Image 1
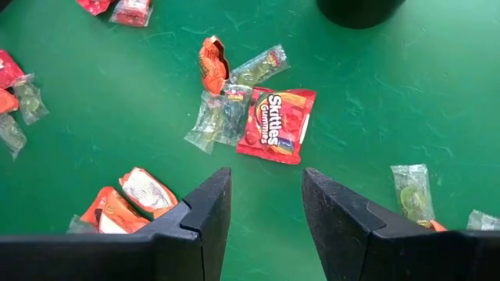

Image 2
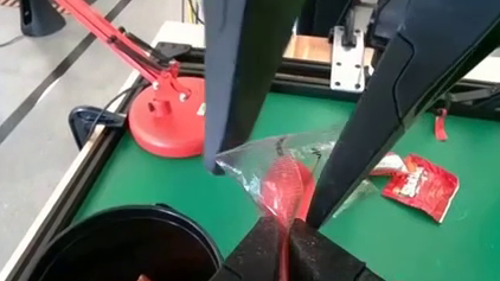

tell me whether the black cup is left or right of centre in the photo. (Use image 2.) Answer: left
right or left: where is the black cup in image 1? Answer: right
